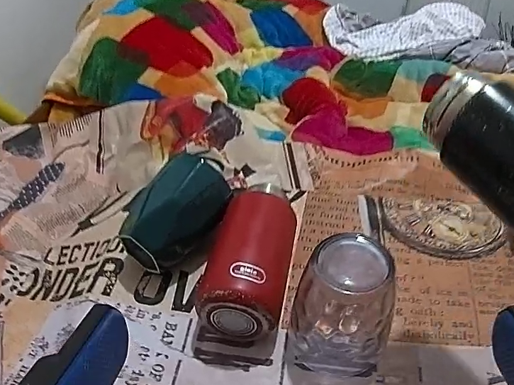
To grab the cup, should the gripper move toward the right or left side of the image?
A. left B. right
B
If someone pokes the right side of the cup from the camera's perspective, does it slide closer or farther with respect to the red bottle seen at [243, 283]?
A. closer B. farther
A
